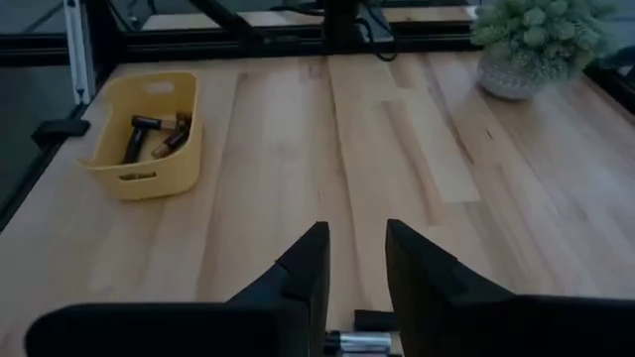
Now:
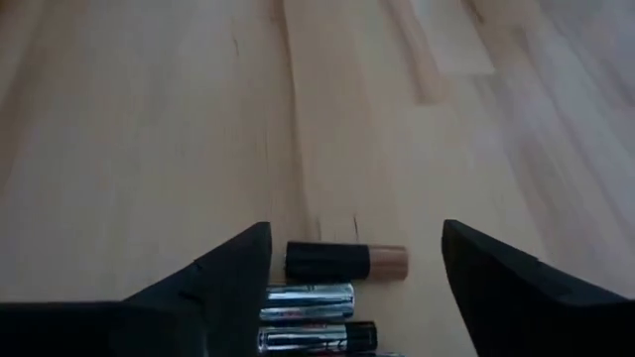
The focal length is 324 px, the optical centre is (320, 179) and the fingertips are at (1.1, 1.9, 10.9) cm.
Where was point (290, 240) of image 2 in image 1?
[355, 309]
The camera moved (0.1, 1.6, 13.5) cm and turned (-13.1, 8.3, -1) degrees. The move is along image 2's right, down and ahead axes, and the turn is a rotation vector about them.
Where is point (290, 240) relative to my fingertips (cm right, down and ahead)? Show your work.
Same point in image 1: (355, 309)
Lens distortion: small, but the point shifts too little to triangulate reliably
Depth ≈ 13.7 cm
Right of the camera = (x - centre x) · depth / focal length = (290 - 320) · 13.7 / 324 = -1.3 cm
Down from the camera = (y - centre y) · depth / focal length = (240 - 179) · 13.7 / 324 = 2.6 cm
From the fingertips = (right, down, depth) - fingertips = (-1.3, 2.6, 13.7) - (1.1, 1.9, 10.9) = (-2.4, 0.7, 2.8) cm
Would the fingertips close on that exact spot? no
